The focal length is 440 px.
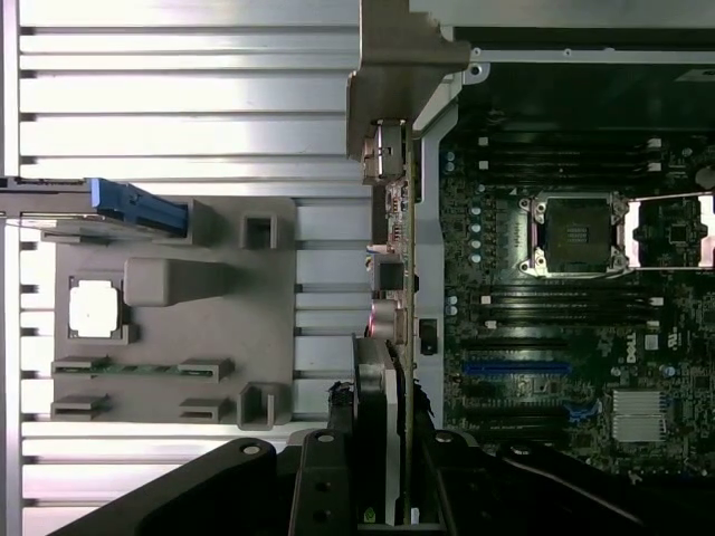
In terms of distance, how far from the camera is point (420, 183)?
0.826 feet

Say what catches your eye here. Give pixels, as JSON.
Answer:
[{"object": "gpu", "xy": [393, 269]}]

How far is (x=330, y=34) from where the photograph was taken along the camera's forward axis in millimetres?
401

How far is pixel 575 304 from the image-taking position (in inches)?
15.02

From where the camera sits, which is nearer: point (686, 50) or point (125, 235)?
point (686, 50)

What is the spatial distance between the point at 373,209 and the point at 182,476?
317 millimetres

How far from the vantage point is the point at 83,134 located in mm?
405

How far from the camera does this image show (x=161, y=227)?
31.9 cm

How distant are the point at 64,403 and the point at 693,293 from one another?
55.6 cm

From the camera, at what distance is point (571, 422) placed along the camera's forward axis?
0.38 meters

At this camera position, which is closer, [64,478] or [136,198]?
[136,198]

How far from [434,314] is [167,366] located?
269 millimetres

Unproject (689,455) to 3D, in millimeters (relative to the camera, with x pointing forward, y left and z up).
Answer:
(383, -294, -160)

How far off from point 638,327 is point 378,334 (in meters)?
0.33

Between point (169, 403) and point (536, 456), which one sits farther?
point (169, 403)

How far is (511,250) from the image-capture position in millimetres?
383

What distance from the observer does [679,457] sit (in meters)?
0.38

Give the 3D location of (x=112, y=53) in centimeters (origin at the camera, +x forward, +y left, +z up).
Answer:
(40.5, 22.8, 20.5)
